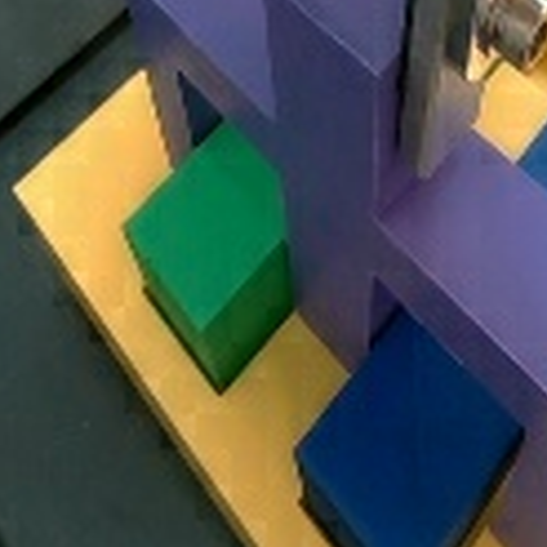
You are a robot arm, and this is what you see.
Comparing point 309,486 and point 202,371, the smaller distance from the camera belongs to point 309,486.
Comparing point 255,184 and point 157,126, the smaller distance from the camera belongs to point 255,184.
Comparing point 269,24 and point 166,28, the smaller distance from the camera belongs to point 269,24.
